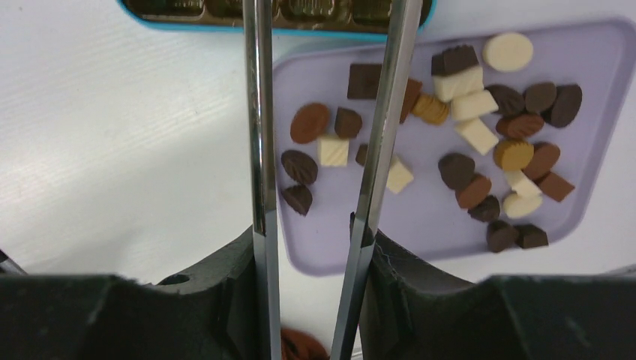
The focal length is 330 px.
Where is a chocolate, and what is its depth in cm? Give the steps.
Position in the image: (298, 164)
Endpoints: (281, 157), (316, 175)
Apparent span = √((316 − 281)² + (175 − 157)²) = 39 px
True span ≈ 3.4 cm
Distance = focal length × true span ÷ apparent span = 330 × 3.4 ÷ 39 = 28.8 cm
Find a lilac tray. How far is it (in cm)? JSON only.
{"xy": [583, 52], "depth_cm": 26.4}
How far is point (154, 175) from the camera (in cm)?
28.5
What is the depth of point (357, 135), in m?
0.277
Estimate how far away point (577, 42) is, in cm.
25.9
